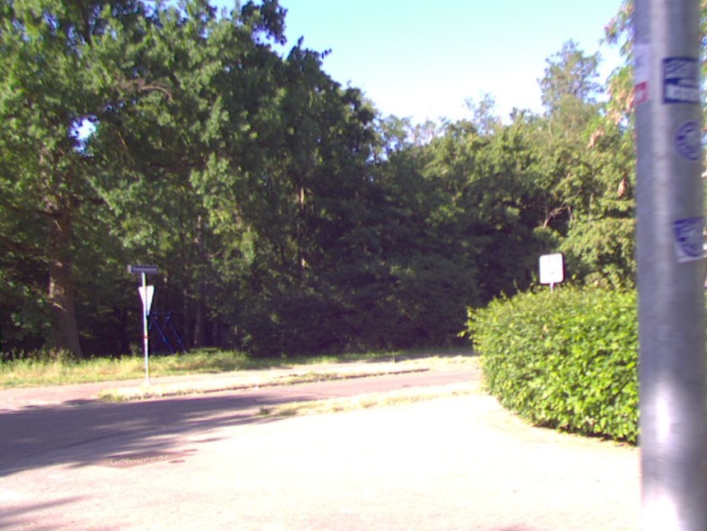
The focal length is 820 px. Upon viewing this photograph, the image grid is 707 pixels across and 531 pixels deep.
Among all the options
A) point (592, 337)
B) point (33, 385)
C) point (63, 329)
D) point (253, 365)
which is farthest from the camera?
point (63, 329)

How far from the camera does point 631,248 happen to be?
44.4 metres

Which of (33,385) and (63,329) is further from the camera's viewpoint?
(63,329)

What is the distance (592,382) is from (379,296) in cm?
2780

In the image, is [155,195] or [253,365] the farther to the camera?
[253,365]

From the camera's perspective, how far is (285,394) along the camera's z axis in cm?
1984

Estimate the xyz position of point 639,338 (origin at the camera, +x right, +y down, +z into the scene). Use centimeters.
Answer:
(268, 67, 764)

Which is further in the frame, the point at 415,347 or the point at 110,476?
the point at 415,347

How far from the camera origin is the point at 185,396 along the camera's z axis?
69.6ft

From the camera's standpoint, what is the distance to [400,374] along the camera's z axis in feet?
86.6

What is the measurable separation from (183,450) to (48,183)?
22.5 metres

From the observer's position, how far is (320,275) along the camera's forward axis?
42.4m

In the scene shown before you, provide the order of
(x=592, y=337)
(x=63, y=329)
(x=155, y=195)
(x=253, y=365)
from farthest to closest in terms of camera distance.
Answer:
(x=63, y=329) → (x=253, y=365) → (x=155, y=195) → (x=592, y=337)

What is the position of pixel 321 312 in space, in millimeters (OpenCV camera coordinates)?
(-1421, 2076, 36732)

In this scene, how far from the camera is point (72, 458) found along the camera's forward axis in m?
10.5

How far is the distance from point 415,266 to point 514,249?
12.4m

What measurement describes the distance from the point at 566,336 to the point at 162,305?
151ft

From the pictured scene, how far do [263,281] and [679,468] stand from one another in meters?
46.1

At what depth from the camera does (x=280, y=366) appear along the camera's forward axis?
2981cm

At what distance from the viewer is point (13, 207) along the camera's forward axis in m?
28.2

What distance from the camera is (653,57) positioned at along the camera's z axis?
2030 millimetres

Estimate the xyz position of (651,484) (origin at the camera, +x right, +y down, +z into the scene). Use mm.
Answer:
(2314, 1647, 6226)

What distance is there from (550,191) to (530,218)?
1.97 m
